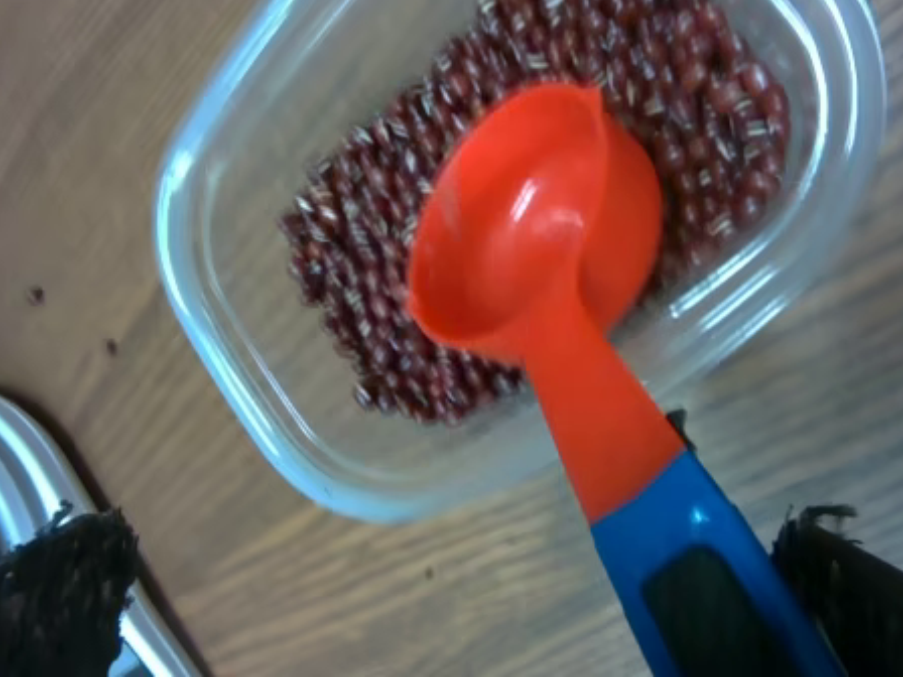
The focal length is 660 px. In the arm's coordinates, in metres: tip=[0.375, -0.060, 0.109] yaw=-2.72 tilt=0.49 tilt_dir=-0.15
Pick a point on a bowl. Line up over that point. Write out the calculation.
Bowl: at (361, 13)
Where the gripper would land: (557, 432)
Offset right in the image ~ -0.051 m
Offset up in the image ~ 0.092 m
Image right, in the arm's axes = (cos(yaw), sin(yaw)) = (cos(-2.72), sin(-2.72)) = (-0.912, -0.409)
Image up, in the arm's axes = (-sin(yaw), cos(yaw)) = (0.409, -0.912)
Move = offset right * image right + offset up * image up = -0.051 * (-0.912, -0.409) + 0.092 * (0.409, -0.912) = (0.084, -0.063) m
Goal = tip + move = (0.375, -0.060) + (0.084, -0.063) = (0.459, -0.123) m
Length of the move = sqrt(0.084**2 + (-0.063)**2) = 0.105 m
Already lined up (within 0.02 m)? 0.105 >= 0.02, so no
